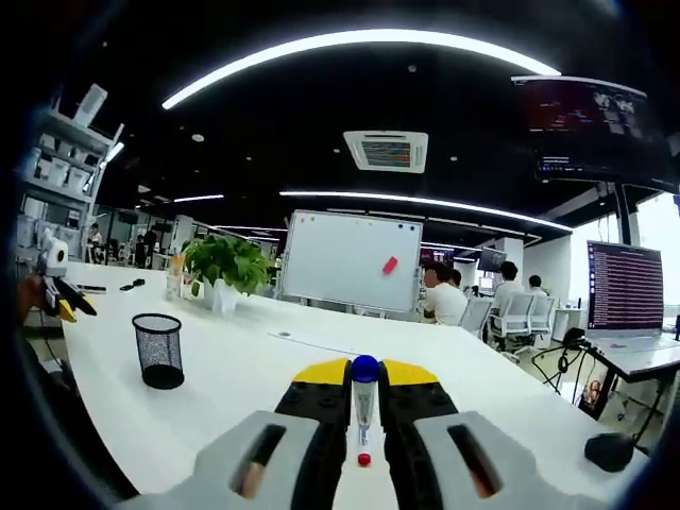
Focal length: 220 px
Need depth of the point at (355, 219) from the camera. [feet] Answer in JSON.

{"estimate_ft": 4.9}

depth from camera for the point at (406, 180)
[feet] Answer in JSON.

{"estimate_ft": 11.6}

Give me the depth of the point at (519, 158). [feet] Answer in JSON.

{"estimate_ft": 7.3}

Between the point at (406, 180) and the point at (519, 158), how far is it, in feet? Answer in JSON.

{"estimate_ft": 6.2}

The point at (164, 267) closer than the point at (335, 336)? Answer in JSON.

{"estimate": false}

Can you tell how far the point at (494, 196) is from the camera, in feet? Answer in JSON.

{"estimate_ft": 11.3}

Find the distance between the point at (444, 401) and the camera. [feet] Answer in JSON.

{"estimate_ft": 0.2}

